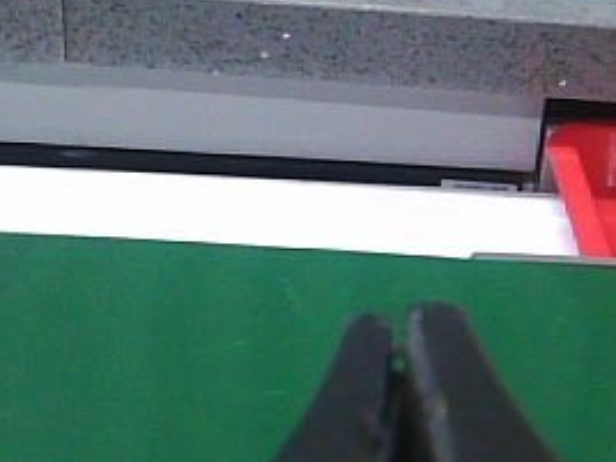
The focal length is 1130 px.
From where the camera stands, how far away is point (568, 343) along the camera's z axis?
0.330m

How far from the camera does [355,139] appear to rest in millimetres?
547

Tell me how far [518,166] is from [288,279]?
0.765ft

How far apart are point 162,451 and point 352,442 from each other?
20.5 centimetres

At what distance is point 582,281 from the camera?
1.174ft

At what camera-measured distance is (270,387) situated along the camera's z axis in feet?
1.015

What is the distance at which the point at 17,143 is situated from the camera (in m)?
0.559

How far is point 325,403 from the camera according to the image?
0.096 m

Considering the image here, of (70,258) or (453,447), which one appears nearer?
(453,447)

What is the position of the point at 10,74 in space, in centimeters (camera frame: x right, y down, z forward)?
(-13.8, -7.3, 53.4)

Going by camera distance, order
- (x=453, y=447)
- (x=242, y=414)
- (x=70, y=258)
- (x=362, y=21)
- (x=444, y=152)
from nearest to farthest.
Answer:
1. (x=453, y=447)
2. (x=242, y=414)
3. (x=70, y=258)
4. (x=362, y=21)
5. (x=444, y=152)

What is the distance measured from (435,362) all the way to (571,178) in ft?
1.371

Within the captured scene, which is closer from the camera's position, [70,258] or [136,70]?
[70,258]

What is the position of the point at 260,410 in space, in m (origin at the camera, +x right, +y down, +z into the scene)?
(-0.012, 0.045, 0.301)

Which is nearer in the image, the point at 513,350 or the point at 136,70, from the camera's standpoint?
the point at 513,350

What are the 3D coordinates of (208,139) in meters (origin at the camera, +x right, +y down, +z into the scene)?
(-0.048, -0.044, 0.549)

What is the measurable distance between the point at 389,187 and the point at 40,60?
0.173 meters

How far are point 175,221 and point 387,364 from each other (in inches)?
16.58

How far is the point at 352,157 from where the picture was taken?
554mm

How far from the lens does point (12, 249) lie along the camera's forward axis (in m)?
0.360

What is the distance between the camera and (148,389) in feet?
1.006

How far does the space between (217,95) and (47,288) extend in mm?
205

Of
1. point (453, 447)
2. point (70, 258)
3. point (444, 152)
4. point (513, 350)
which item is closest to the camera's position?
point (453, 447)
